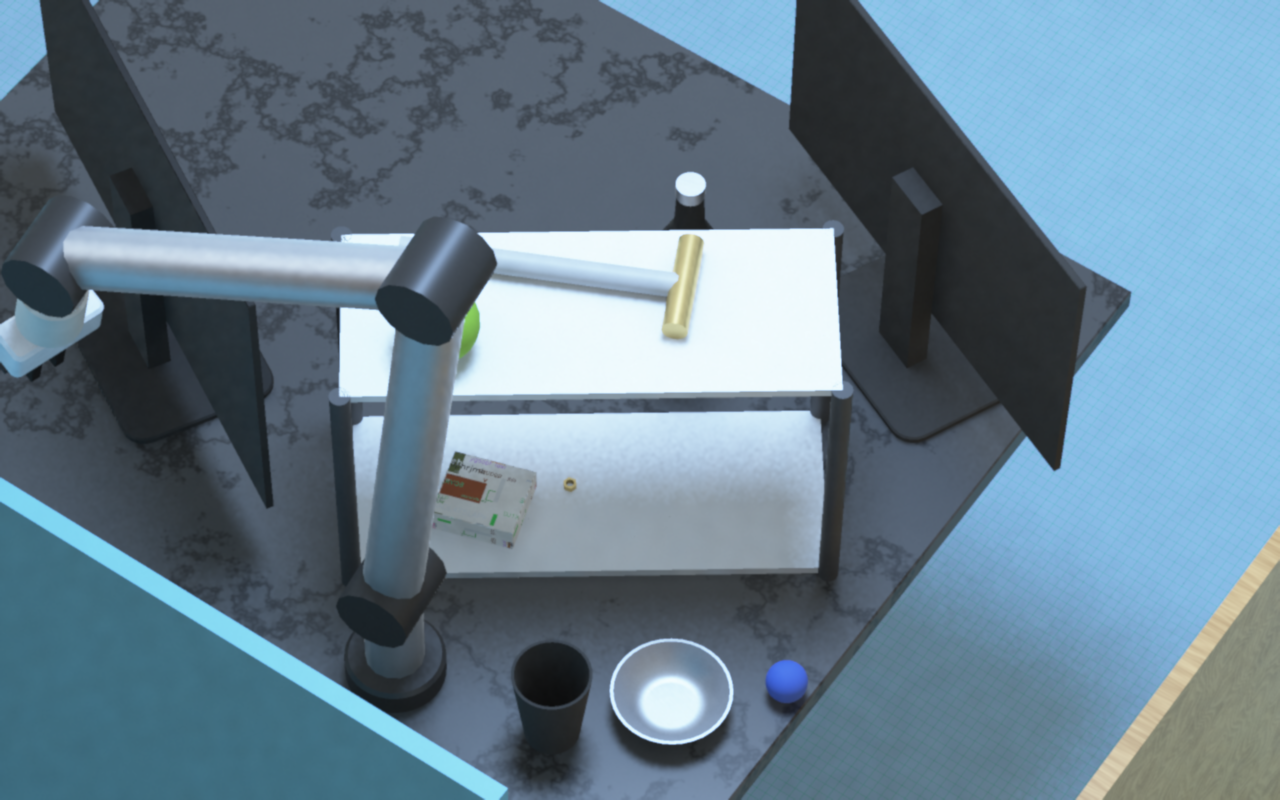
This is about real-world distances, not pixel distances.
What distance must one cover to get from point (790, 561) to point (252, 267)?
0.83m

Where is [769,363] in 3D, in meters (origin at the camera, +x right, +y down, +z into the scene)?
(0.126, -0.036, 4.821)

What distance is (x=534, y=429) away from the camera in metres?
5.16

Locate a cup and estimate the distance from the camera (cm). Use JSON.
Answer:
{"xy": [551, 693], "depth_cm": 496.0}

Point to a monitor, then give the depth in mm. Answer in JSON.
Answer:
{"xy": [150, 337], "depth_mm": 5155}

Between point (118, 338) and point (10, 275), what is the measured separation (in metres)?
0.60

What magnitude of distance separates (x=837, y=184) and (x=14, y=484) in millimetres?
919

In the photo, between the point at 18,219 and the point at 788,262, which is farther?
the point at 18,219

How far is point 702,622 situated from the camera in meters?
5.04

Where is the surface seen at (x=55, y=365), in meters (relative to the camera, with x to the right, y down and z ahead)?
(-0.574, -0.034, 4.857)

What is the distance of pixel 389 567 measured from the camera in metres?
4.78

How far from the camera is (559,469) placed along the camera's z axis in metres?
5.13

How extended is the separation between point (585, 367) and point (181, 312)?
1.588 feet

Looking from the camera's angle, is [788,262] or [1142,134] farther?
[1142,134]

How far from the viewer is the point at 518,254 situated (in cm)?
486.1

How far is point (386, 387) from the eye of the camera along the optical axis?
188.98 inches

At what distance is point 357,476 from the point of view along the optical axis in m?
5.12

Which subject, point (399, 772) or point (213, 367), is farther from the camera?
point (213, 367)

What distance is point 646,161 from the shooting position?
537.4 cm
